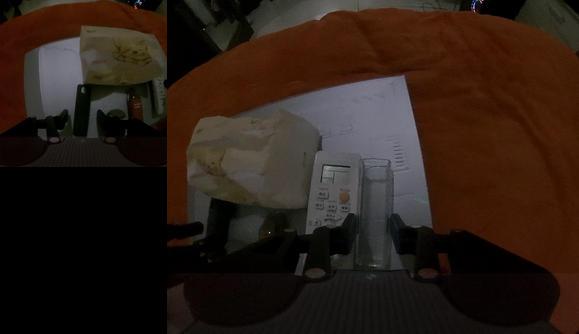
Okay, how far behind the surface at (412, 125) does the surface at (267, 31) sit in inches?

29.3in

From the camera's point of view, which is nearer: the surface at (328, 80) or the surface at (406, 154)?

the surface at (406, 154)

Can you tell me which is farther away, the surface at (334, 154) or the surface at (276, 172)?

the surface at (334, 154)

